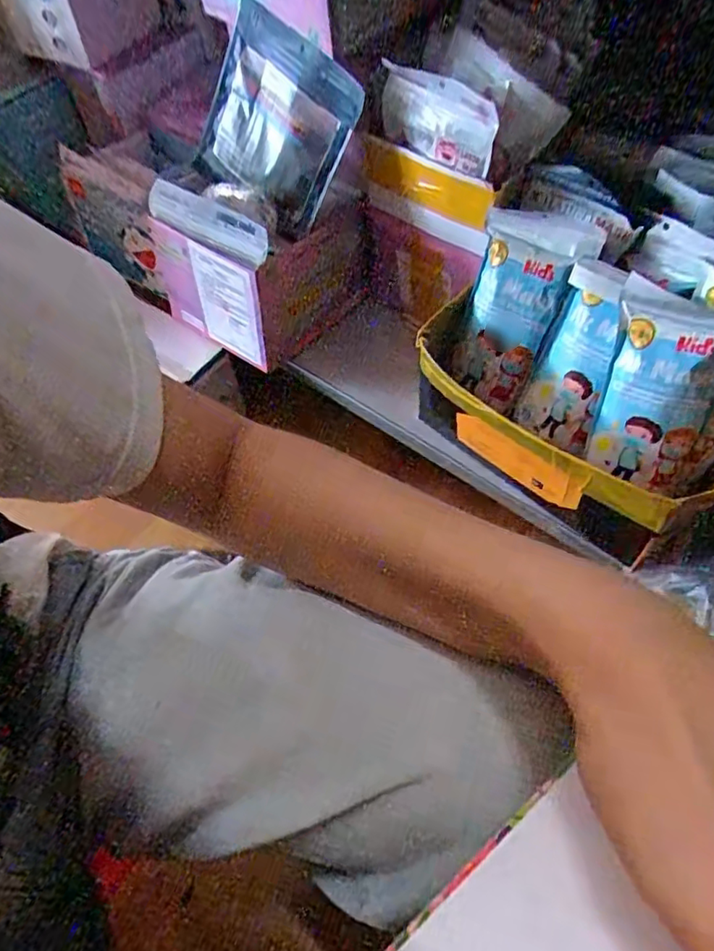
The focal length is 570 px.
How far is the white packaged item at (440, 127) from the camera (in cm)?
51.4
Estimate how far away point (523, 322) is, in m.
0.540
